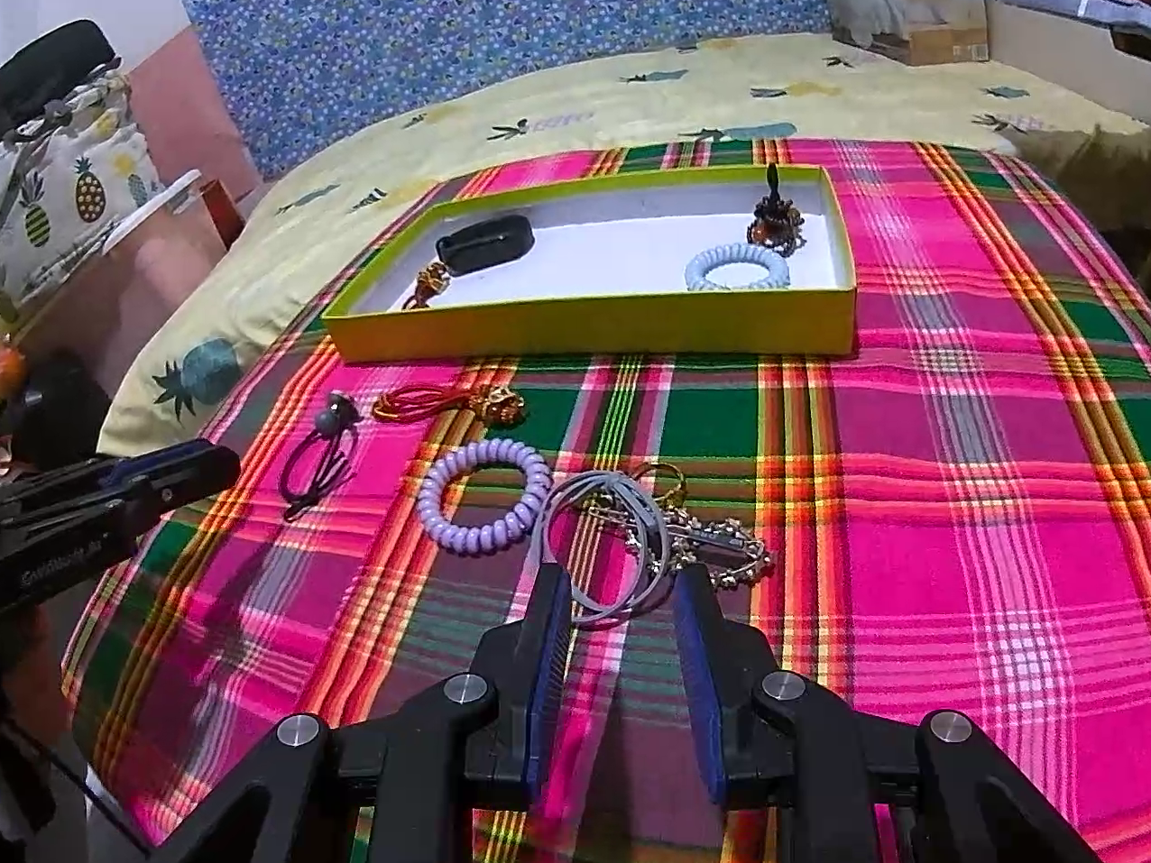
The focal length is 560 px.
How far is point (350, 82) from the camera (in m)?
1.134
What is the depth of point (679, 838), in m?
0.113
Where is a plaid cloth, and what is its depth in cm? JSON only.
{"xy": [1005, 510], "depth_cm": 15.7}
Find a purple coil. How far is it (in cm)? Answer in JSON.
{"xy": [513, 527], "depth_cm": 19.0}
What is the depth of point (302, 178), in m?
1.091
